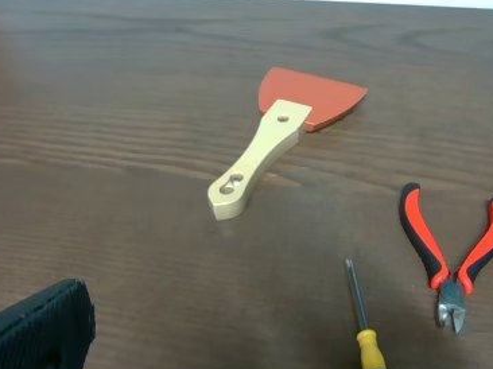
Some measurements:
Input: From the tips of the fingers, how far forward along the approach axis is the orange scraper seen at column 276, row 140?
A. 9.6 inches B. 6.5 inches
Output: A
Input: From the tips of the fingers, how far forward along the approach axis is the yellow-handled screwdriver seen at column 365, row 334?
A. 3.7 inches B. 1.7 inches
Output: A
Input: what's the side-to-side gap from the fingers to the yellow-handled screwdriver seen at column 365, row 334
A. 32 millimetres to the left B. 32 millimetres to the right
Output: B
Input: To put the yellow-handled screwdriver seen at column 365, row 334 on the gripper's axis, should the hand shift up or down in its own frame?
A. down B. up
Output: A
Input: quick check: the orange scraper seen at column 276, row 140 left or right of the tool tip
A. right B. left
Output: B
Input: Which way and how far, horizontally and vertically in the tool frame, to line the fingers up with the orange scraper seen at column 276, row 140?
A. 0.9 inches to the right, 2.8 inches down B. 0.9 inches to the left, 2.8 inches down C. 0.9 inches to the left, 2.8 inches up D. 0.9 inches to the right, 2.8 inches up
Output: B
